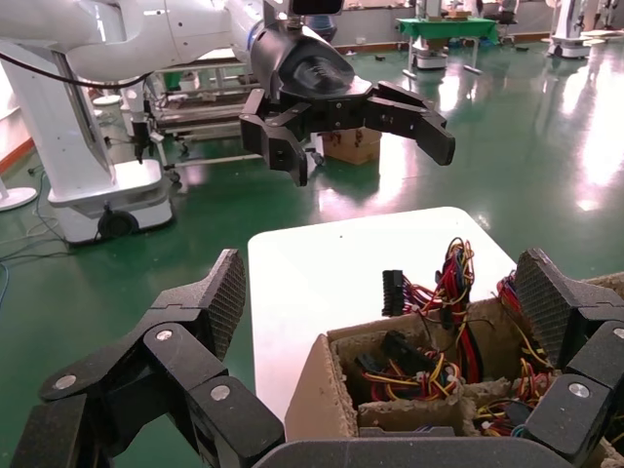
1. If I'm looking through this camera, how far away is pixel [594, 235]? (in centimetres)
about 207.6 centimetres
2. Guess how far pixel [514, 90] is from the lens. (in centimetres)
about 434.3 centimetres
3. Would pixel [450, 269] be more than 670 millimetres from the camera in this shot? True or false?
false
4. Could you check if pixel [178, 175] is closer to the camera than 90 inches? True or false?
false
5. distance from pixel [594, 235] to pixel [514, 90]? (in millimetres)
about 2823 millimetres
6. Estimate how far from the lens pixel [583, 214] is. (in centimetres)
about 223.7 centimetres
